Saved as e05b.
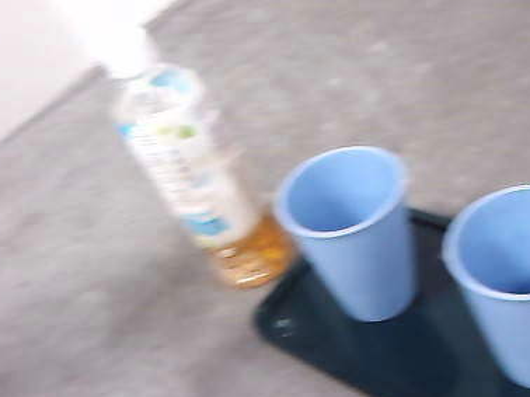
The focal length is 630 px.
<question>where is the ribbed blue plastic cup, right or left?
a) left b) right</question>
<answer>b</answer>
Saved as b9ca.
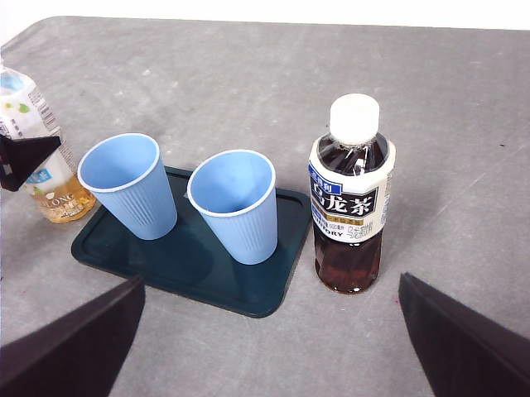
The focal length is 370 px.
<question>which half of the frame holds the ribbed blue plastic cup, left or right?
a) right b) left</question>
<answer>b</answer>
